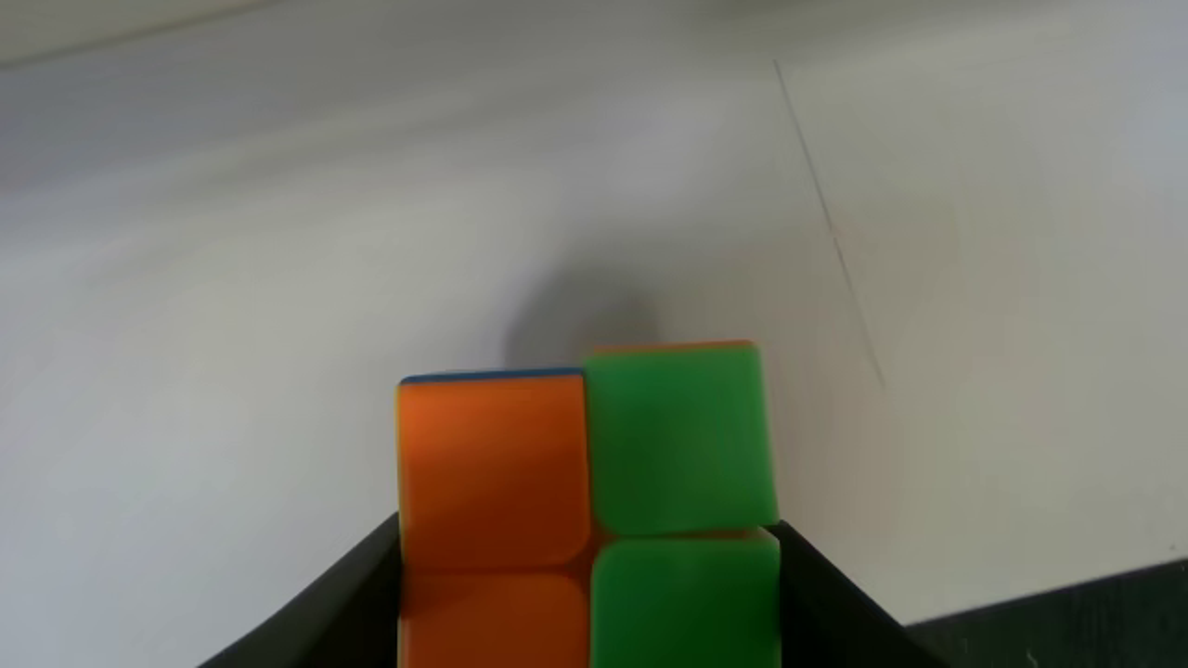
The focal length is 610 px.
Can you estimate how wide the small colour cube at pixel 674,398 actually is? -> Somewhere near 27 mm.
